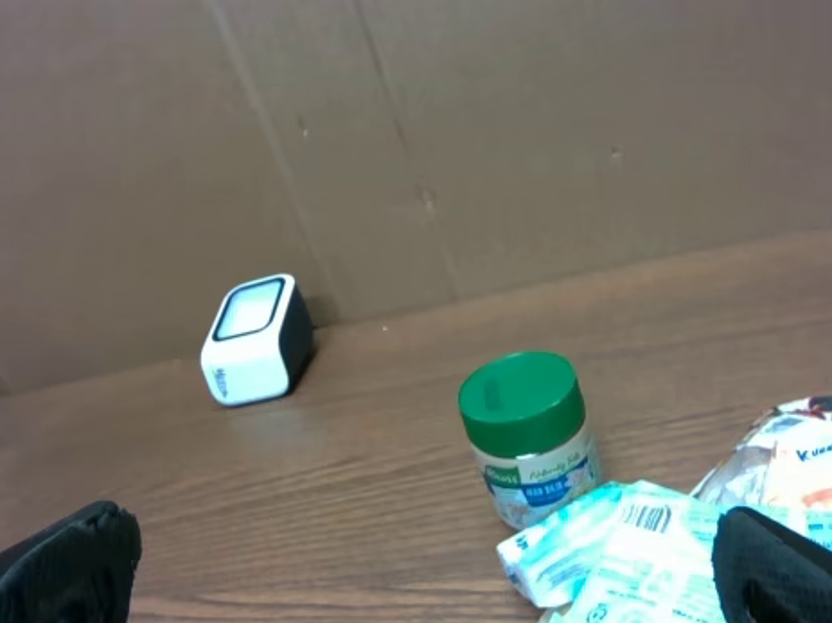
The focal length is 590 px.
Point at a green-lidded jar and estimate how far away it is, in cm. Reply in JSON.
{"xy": [520, 395], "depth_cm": 30.0}
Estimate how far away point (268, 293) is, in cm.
60.8
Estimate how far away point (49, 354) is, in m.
0.866
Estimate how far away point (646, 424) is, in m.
0.371
